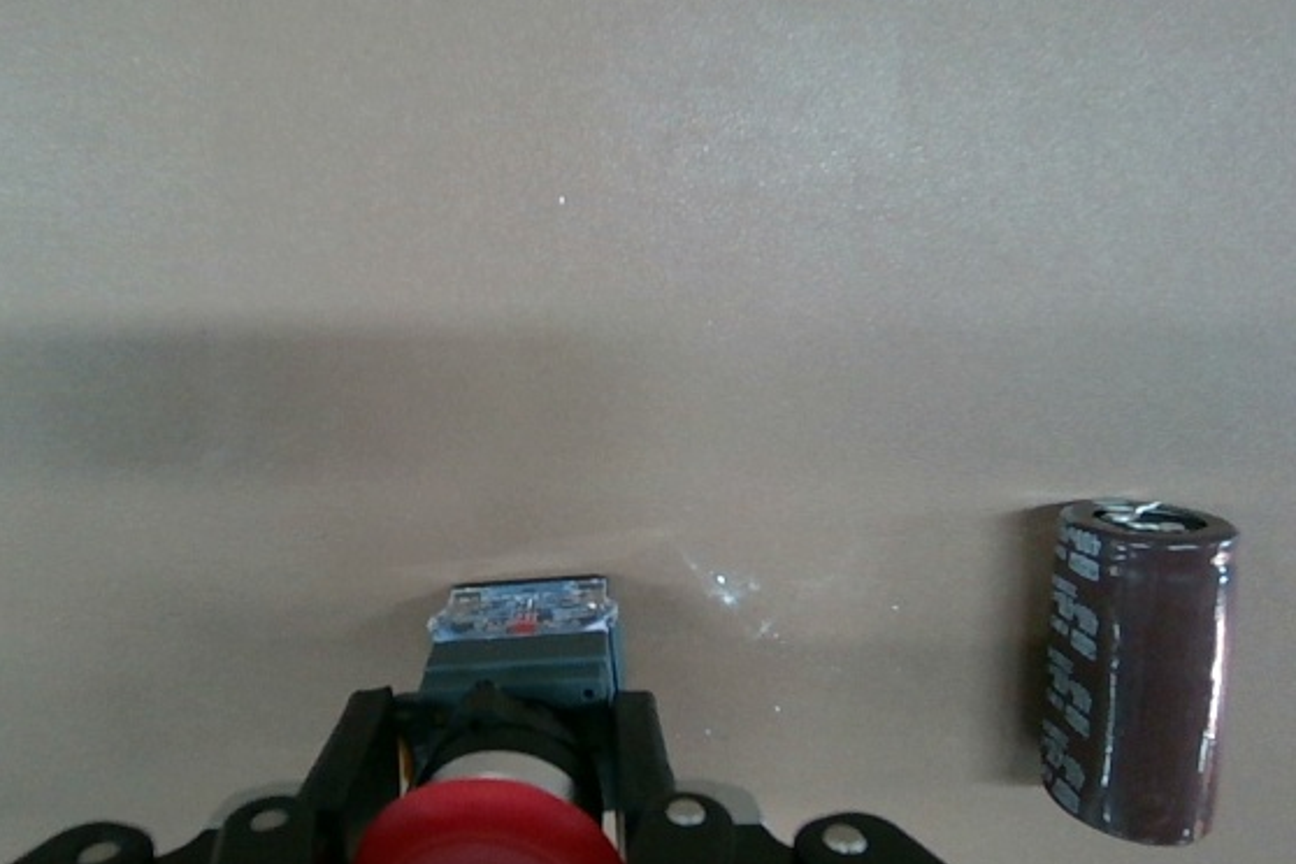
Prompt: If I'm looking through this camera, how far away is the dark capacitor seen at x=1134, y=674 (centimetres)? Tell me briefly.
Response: Along the camera's viewing axis, the dark capacitor seen at x=1134, y=674 is 16.7 centimetres out.

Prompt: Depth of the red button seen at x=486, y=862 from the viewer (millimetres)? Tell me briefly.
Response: The z-distance from the camera to the red button seen at x=486, y=862 is 111 millimetres.

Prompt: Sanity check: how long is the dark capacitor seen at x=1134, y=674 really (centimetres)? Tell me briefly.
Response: The real-world length of the dark capacitor seen at x=1134, y=674 comes to approximately 6.5 centimetres.

